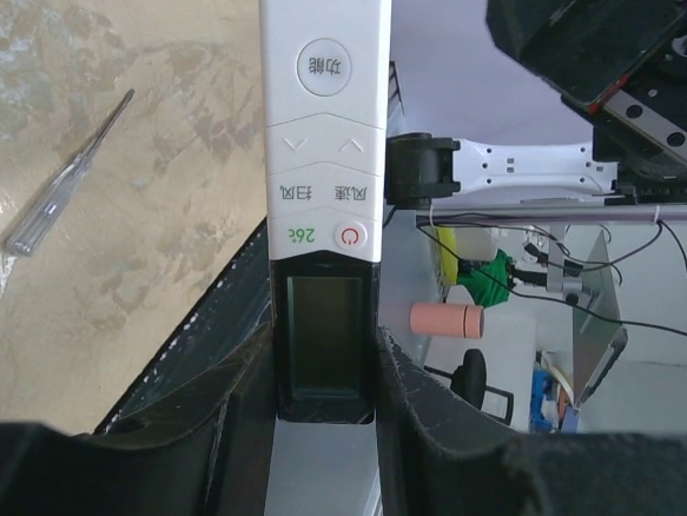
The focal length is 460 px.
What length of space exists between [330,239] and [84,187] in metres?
0.239

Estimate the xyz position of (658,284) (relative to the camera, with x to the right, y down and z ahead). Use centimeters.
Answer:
(173.7, 14.7, 247.9)

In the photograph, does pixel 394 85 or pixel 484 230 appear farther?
pixel 484 230

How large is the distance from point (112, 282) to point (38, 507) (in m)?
0.308

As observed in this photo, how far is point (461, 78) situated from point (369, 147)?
0.734m

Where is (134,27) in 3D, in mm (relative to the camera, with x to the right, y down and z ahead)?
(-145, -160, 318)

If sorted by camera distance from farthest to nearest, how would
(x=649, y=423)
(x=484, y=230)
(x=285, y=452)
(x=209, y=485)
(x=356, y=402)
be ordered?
(x=649, y=423) > (x=484, y=230) > (x=285, y=452) > (x=356, y=402) > (x=209, y=485)

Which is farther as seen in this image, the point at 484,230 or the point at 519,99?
the point at 484,230

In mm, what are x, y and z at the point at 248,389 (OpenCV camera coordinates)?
(-19, 26, 91)

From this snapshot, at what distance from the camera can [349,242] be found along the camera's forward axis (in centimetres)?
11.4

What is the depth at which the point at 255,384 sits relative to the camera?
0.299ft

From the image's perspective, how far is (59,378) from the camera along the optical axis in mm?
278

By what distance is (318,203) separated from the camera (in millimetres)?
111

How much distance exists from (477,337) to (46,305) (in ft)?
2.384

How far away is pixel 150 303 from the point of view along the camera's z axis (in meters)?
0.339

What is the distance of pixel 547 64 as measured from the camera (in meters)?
0.197

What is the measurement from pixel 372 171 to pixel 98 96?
262 millimetres

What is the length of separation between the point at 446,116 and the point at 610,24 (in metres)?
0.645

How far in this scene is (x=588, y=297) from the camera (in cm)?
87.7

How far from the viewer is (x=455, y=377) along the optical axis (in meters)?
2.340

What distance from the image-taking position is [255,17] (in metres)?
0.441

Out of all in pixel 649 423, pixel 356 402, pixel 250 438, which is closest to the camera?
pixel 250 438

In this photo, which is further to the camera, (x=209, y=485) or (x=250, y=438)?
(x=250, y=438)
